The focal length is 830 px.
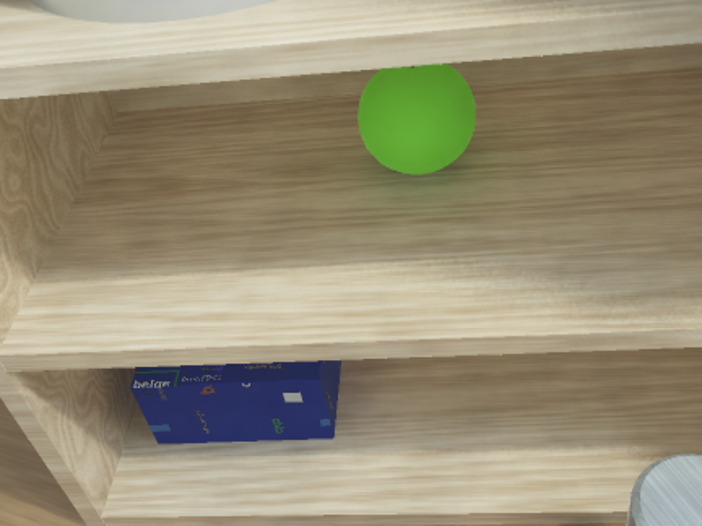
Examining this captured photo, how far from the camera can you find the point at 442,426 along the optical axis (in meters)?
0.58

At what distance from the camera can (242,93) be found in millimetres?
616

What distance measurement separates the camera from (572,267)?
1.466 feet

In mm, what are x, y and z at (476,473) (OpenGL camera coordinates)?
(85, -141, -553)

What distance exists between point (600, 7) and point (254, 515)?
0.39 m

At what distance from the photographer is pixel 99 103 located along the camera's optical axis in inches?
23.82

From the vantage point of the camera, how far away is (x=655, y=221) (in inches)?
18.31

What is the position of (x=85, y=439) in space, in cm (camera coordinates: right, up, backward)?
(-17.6, -11.7, -55.1)

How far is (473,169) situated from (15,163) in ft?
0.90

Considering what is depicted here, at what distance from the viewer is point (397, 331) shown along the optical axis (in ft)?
1.41

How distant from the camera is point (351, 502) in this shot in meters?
0.55

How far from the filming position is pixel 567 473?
54.3cm

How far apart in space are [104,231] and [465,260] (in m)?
0.23

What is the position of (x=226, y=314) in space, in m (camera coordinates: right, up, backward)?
(-0.068, -0.028, -0.456)

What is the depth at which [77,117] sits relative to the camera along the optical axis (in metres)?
0.57

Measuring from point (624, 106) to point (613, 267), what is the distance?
158mm

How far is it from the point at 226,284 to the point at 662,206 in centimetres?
25.2
